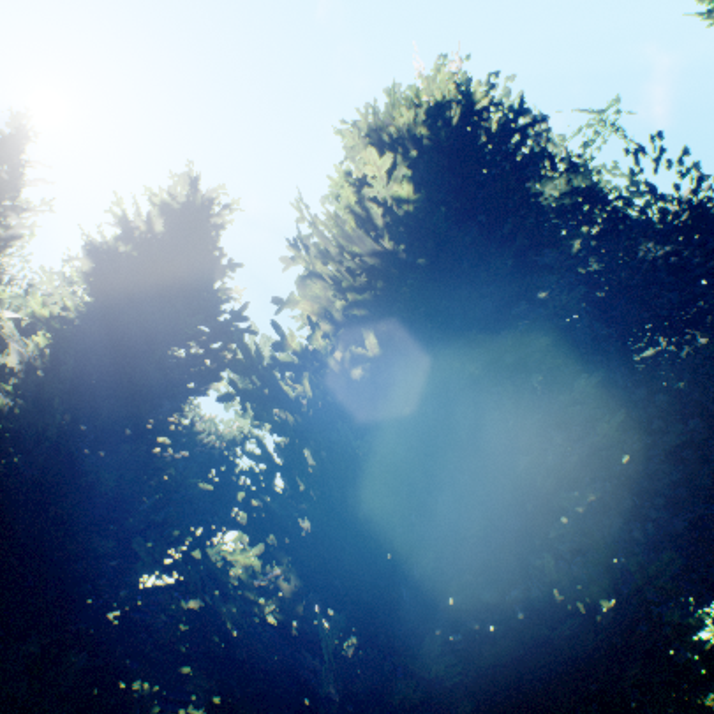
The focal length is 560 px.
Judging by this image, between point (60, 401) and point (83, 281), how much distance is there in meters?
2.59

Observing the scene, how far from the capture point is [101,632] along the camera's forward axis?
6.79 m

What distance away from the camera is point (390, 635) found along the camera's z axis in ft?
23.5

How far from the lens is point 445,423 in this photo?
22.3 ft

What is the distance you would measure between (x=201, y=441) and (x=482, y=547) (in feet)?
92.5

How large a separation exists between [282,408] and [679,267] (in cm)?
1800

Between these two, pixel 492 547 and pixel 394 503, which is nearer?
pixel 394 503

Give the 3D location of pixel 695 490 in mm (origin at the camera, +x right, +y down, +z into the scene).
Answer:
(11468, 4444, 20848)

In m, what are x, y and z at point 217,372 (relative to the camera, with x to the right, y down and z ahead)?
(-2.50, 0.25, 9.92)

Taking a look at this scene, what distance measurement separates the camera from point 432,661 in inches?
193

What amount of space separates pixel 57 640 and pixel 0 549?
1332 millimetres

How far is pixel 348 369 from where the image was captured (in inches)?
312

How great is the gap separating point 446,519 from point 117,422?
486 cm

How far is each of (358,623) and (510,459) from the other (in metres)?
2.65

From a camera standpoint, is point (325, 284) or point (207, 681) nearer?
point (207, 681)

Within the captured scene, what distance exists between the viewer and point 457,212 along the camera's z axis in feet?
31.9

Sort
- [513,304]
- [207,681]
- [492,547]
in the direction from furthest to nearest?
[513,304], [492,547], [207,681]

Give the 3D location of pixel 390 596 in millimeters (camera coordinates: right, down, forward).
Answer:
(365, 2772, 6920)

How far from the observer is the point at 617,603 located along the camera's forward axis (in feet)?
17.9

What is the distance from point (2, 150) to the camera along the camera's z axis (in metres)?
12.2

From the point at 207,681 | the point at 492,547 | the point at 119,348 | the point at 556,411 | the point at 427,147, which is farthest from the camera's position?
the point at 427,147

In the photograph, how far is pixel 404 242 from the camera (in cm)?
948

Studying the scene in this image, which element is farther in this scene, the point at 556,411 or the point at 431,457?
the point at 556,411
